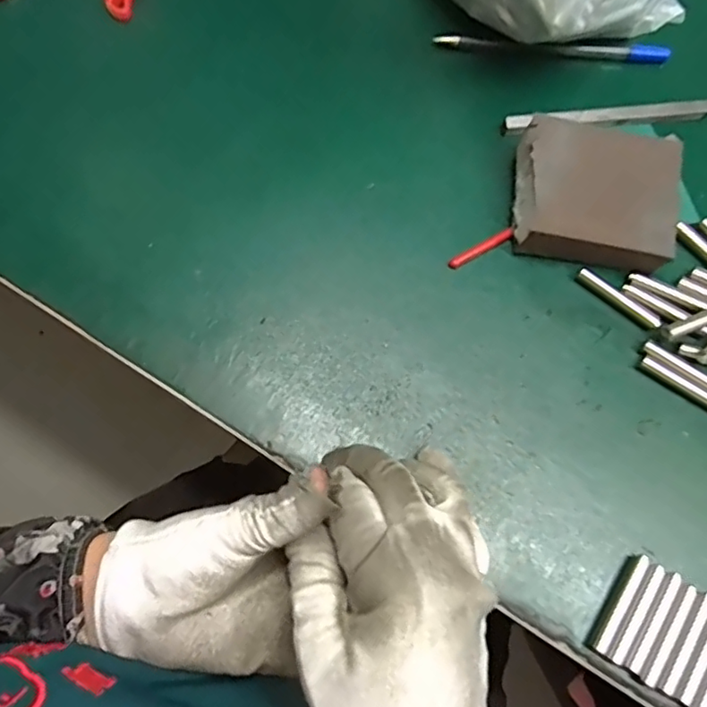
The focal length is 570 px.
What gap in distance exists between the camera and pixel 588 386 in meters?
0.30

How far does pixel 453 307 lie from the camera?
310 mm

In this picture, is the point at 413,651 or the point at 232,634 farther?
the point at 232,634

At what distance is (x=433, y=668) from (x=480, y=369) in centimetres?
14.8

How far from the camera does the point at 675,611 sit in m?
0.26

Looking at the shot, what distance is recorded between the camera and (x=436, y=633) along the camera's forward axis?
0.20m

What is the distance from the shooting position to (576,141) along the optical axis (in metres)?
0.31

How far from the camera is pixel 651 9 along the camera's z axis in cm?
36.4

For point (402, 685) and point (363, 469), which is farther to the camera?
point (363, 469)

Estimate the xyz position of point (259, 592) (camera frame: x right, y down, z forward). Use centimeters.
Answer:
(-4.1, 10.5, 24.8)

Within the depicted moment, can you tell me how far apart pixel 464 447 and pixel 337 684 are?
128 mm

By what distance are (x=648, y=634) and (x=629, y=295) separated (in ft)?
0.54

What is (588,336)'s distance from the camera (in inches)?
12.00

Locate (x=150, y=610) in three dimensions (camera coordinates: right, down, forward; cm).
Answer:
(-8.0, 10.2, 22.4)

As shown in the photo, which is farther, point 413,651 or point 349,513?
point 349,513

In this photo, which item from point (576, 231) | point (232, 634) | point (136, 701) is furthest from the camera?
point (576, 231)

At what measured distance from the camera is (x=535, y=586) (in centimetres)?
26.5

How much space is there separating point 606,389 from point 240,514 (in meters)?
0.19

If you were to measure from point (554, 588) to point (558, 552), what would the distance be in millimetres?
16

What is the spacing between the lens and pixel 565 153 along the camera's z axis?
12.05 inches

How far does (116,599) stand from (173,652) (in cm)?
3.4

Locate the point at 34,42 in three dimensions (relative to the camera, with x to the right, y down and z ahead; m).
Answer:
(-0.202, -0.196, 0.362)

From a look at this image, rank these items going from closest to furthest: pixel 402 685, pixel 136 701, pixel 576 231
pixel 402 685 → pixel 136 701 → pixel 576 231
